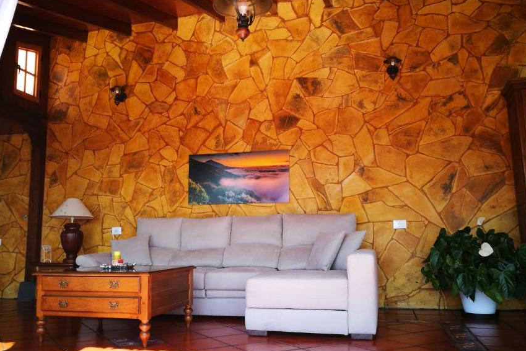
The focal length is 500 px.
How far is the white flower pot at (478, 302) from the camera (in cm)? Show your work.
Edge pixels: (461, 303), (496, 303)
Physical size ≈ 32.1 cm
Size in pixels = 496 - 461 = 35 px
Distance = focal length * physical size / size in pixels = 500 * 32.1 / 35 = 458.6 cm
